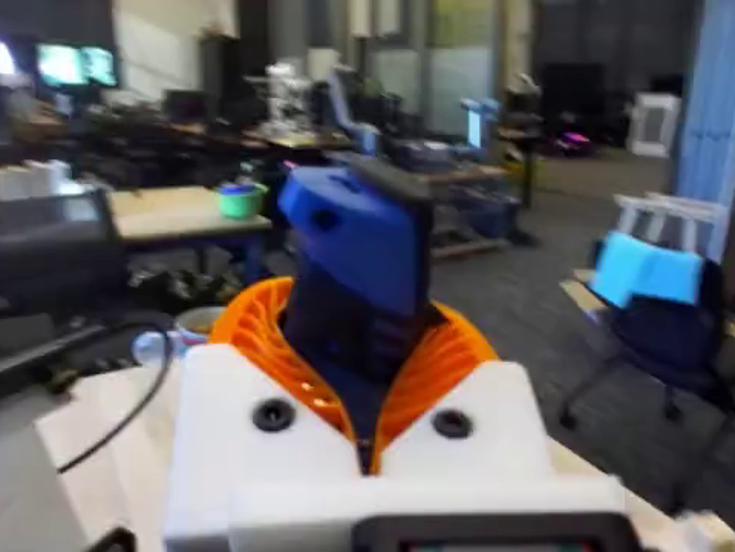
Query: Depth reading at the spot at pixel [478, 302]? Roughly is fine. Reply in plain English.
Result: Somewhere near 13 ft.
Query: Tell me the distance from the viewpoint to the spot at pixel [69, 126]. Roughly is fine. Reply in plain English.
Result: It's 15 ft away.
Query: Compared to the blue screwdriver at [351, 247], how much farther from the lens is the spot at pixel [163, 135]? Roughly is fine. Reply in plain English.
Result: It's 15 ft deeper.
Query: Depth to the spot at pixel [45, 517], please. Roughly is fine. Reply in plain English.
Result: Somewhere near 1 ft.
Query: Depth check: is the spot at pixel [360, 247] in front of the spot at pixel [273, 129] from the camera's point of view?
Result: Yes.
Query: So how far away from us is the spot at pixel [562, 400] in this picture? Roughly is fine. Reply in plain English.
Result: That's 9 ft.
Query: Calculate the distance from the blue screwdriver at [351, 247] to the spot at pixel [163, 135]. Roughly is fine. Reply in plain English.
Result: About 17 ft apart.
